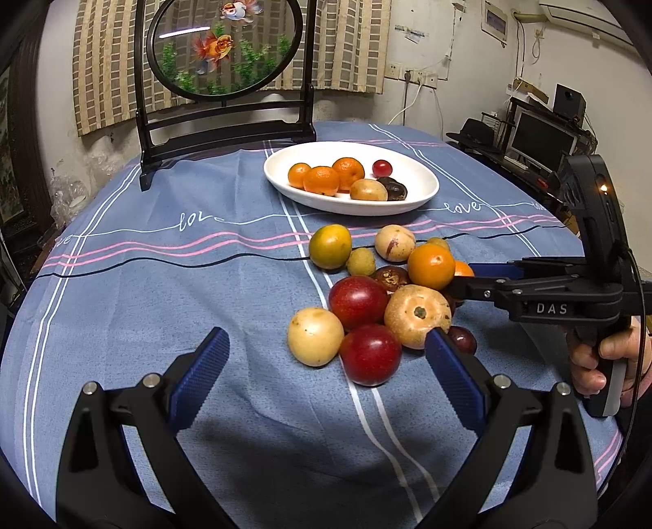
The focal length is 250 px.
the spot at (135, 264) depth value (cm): 20.2
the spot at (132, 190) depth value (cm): 33.5
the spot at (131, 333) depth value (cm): 15.1
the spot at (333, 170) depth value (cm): 29.2
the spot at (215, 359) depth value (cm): 9.4
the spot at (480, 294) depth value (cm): 15.6
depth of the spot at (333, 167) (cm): 31.4
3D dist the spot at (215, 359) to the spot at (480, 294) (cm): 17.2
